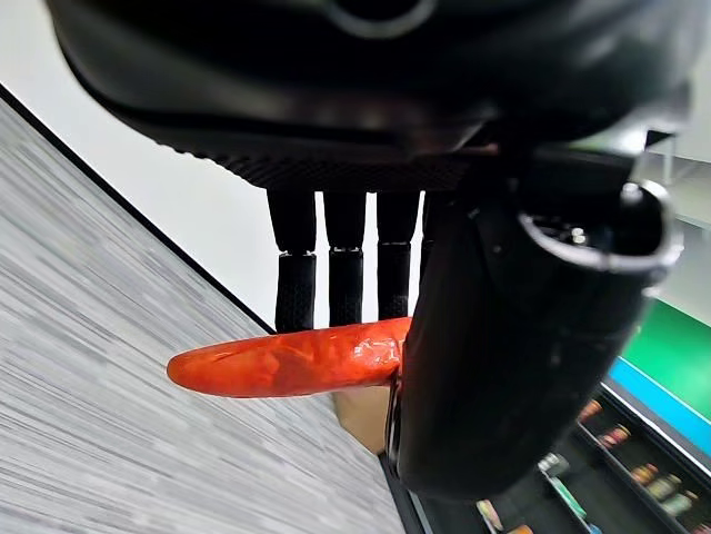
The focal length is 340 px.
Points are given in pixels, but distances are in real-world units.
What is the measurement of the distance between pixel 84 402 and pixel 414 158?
45.55 inches

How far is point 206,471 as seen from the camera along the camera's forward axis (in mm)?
1075

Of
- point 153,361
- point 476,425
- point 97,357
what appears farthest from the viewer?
point 153,361

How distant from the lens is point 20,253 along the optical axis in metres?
0.964

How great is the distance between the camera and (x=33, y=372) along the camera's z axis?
80.2 centimetres

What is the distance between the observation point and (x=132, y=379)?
1044 mm

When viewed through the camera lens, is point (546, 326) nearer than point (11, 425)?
Yes

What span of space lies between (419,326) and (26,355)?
3.767 feet

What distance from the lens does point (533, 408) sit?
0.203 feet

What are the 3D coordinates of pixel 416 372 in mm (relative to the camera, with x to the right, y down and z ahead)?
(10, 20, 75)

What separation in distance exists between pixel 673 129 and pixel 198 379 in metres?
0.152

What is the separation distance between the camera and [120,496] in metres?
0.800

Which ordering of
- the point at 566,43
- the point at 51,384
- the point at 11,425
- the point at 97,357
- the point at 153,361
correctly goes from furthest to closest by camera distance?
1. the point at 153,361
2. the point at 97,357
3. the point at 51,384
4. the point at 11,425
5. the point at 566,43

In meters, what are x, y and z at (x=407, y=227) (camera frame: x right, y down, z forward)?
(0.014, -0.023, 0.143)

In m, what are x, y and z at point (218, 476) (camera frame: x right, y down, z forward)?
(-0.508, 0.639, 1.101)

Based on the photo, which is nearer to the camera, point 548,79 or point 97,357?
point 548,79

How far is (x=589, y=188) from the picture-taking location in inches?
2.13

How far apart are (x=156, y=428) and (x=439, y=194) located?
122.4cm

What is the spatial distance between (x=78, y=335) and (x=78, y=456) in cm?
36.3

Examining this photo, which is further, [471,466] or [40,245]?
[40,245]

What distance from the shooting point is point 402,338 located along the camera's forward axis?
143 mm

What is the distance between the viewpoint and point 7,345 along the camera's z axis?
2.570 ft

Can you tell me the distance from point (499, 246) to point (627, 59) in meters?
0.029
